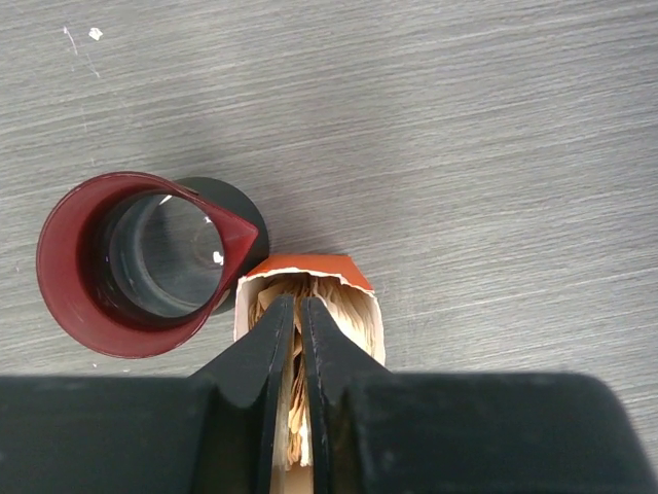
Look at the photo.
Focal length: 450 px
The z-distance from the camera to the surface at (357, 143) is 0.30 metres.
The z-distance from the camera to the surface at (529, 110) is 0.30 metres.
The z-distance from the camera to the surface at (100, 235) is 0.20 metres.
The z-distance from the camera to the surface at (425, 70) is 0.30 metres.
